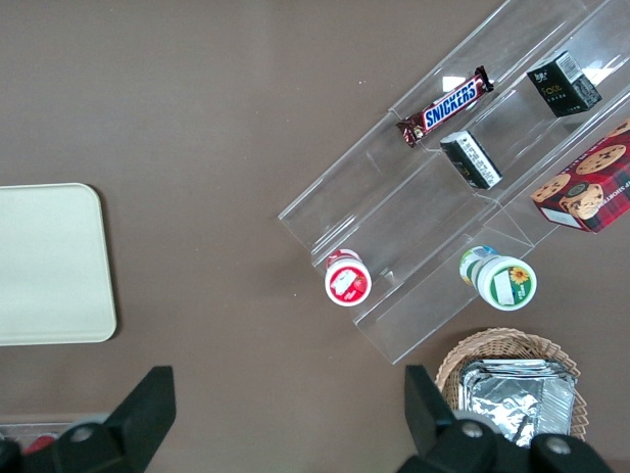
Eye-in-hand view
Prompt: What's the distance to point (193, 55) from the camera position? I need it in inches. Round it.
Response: 23 inches

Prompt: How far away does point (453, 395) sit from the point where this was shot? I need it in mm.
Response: 644 millimetres

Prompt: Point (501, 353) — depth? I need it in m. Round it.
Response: 0.64 metres

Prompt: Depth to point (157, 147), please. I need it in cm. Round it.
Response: 61 centimetres

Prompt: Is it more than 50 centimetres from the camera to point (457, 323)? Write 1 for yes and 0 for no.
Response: 1

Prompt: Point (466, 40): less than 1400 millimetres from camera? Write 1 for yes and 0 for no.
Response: 1

